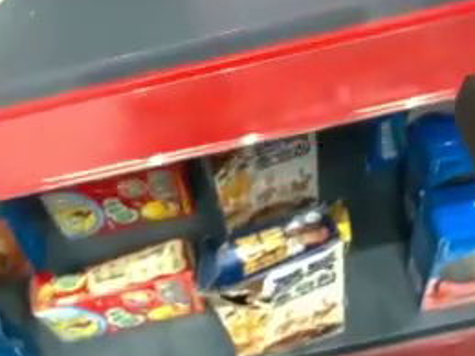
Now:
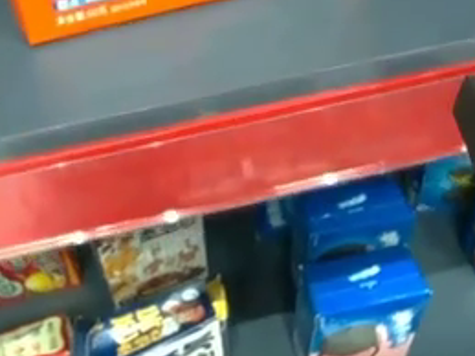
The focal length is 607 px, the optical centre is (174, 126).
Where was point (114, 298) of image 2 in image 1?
[227, 225]
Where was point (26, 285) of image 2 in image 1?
[142, 212]
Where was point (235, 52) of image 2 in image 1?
out of view
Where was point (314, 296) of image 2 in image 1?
[438, 221]
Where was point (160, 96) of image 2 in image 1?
[321, 3]
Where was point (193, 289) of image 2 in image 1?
[314, 212]
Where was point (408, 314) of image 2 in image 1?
out of view
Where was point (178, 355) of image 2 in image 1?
[303, 273]
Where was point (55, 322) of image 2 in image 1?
[177, 244]
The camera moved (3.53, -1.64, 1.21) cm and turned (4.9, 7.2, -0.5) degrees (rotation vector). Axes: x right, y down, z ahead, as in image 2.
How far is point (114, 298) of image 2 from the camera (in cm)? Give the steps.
Same point in image 1: (227, 225)
Lens distortion: small
Without the rotation = (227, 225) rotated by (-4.9, -7.2, 0.5) degrees = (150, 279)
Disparity in x = 150 - 114 = 36 px
Pixels from centre = 150 - 174 = -24 px
Depth = (focal length * move right - pixels from centre * move ahead) / disparity = (607 * 3.53 - (-24) * 1.21) / 36 = (2142.71 - (-29.04)) / 36 = 2171.75 / 36 = 60.3 cm
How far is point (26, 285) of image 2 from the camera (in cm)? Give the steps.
Same point in image 1: (142, 212)
Lens distortion: small
Without the rotation = (142, 212) rotated by (-4.9, -7.2, 0.5) degrees = (62, 267)
Disparity in x = 62 - 26 = 36 px
Pixels from centre = 62 - 174 = -112 px
Depth = (focal length * move right - pixels from centre * move ahead) / disparity = (607 * 3.53 - (-112) * 1.21) / 36 = (2142.71 - (-135.52)) / 36 = 2278.23 / 36 = 63.3 cm
